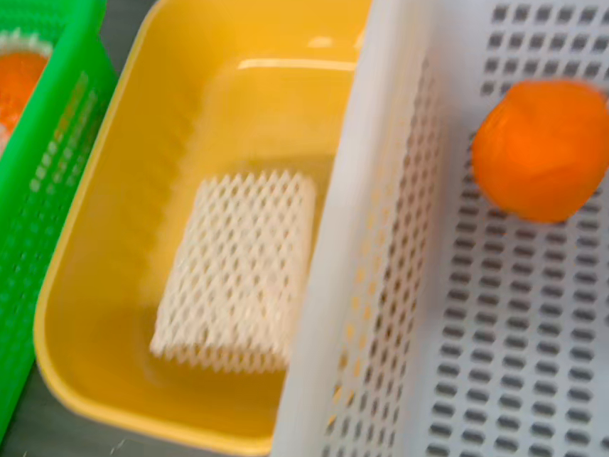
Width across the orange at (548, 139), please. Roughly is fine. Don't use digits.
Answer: Fifty-nine millimetres
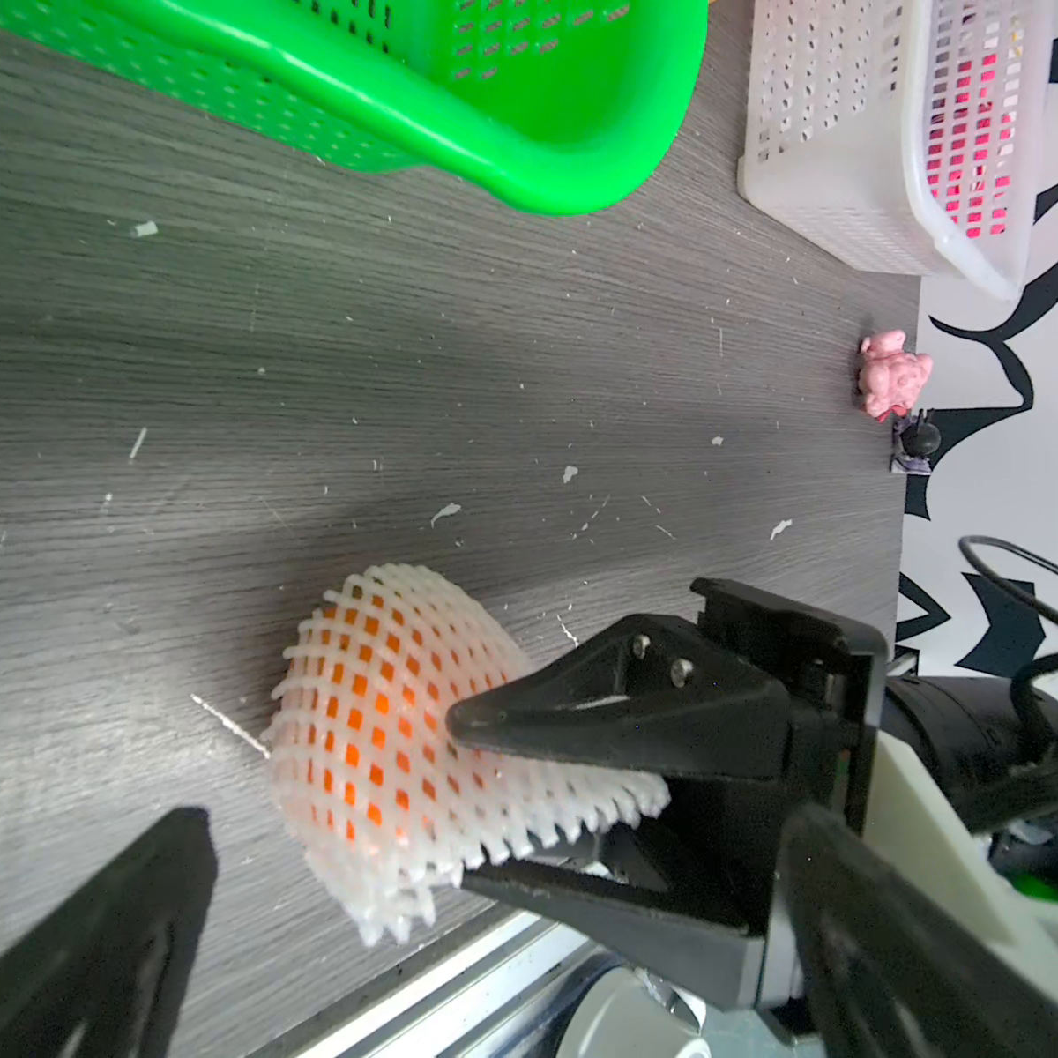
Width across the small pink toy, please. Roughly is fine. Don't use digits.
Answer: Fifty-four millimetres
